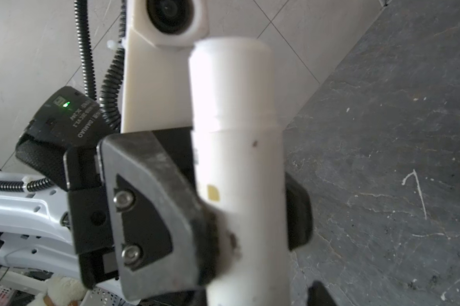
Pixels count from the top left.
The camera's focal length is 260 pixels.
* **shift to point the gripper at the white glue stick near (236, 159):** 0.004 meters to the left, 0.056 meters up
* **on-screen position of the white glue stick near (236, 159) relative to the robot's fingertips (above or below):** above
